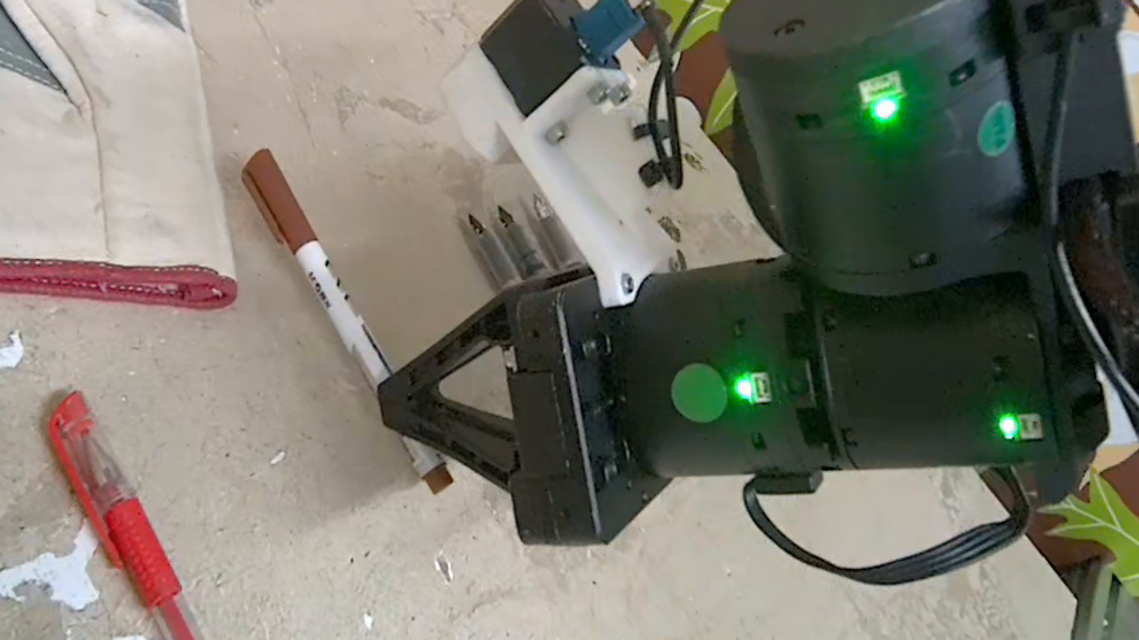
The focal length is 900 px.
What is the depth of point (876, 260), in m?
0.191
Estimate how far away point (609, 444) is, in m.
0.246
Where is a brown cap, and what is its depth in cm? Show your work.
Pixel: (262, 176)
Edge pixels: (251, 155), (300, 246)
Apparent span = sqrt((300 - 251)^2 + (246 - 155)^2) = 103 px
Actual span ≈ 4.3 cm
Depth = focal length * actual span / apparent span = 900 * 4.3 / 103 = 37.6 cm
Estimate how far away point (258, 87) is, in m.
0.413
